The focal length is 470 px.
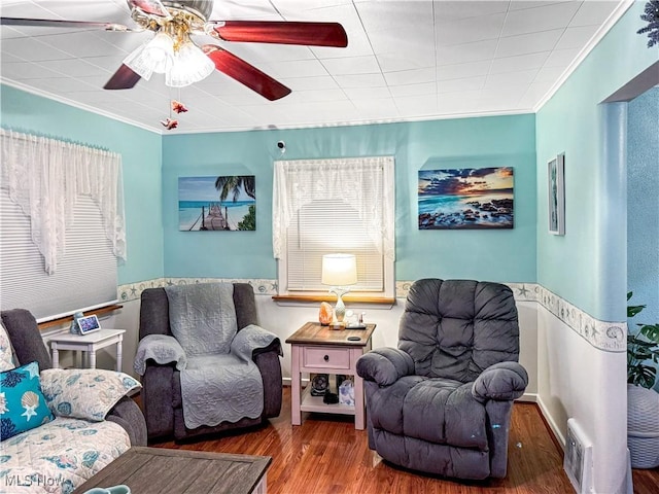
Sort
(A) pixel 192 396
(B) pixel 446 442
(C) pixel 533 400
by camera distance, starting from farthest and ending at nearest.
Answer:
(C) pixel 533 400 → (A) pixel 192 396 → (B) pixel 446 442

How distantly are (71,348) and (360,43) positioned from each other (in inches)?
108

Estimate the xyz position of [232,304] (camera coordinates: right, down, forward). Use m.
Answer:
(-0.82, 0.48, 3.99)

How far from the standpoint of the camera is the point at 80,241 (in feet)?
11.9

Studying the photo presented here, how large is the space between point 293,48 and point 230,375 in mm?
2189

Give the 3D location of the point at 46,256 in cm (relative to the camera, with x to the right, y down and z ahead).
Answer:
(-196, 7, 329)

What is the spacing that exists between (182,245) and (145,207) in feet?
1.65

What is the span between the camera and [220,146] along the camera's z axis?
450 centimetres

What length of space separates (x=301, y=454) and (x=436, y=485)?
34.9 inches

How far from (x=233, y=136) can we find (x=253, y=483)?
131 inches

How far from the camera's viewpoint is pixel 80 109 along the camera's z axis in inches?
141

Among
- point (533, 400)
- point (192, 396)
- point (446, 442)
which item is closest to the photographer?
point (446, 442)

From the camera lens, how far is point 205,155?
4.54 meters

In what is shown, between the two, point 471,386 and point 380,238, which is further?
point 380,238

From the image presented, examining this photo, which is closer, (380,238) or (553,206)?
(553,206)

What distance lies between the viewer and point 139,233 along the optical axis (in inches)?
169

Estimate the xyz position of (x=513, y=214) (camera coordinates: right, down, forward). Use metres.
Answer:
(1.52, -0.27, 3.91)

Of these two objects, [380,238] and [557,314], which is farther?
[380,238]

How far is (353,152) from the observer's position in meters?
4.23

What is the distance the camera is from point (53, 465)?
2.06 meters

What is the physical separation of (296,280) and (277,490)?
2.03 metres

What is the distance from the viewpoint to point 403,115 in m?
4.00

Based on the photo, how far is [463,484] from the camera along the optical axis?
2.72 meters
